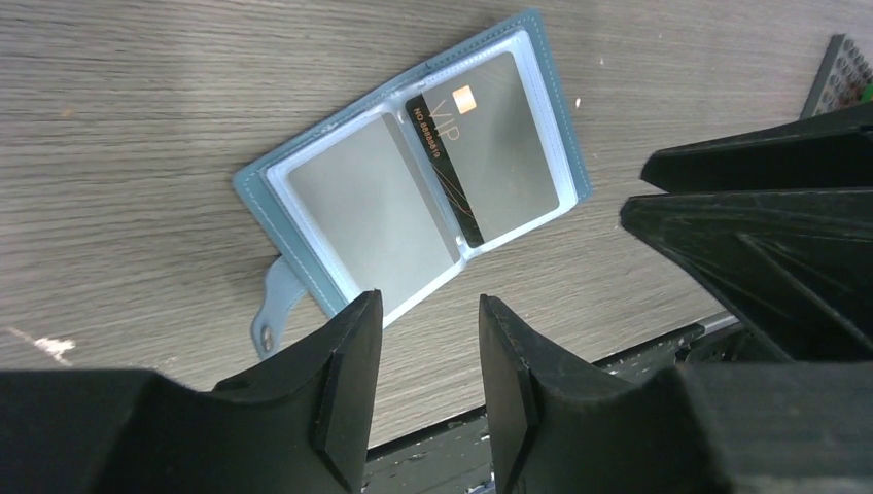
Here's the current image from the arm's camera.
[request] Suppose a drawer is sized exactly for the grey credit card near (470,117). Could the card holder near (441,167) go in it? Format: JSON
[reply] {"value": "no"}
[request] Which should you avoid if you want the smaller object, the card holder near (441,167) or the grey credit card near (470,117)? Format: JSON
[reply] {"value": "the card holder"}
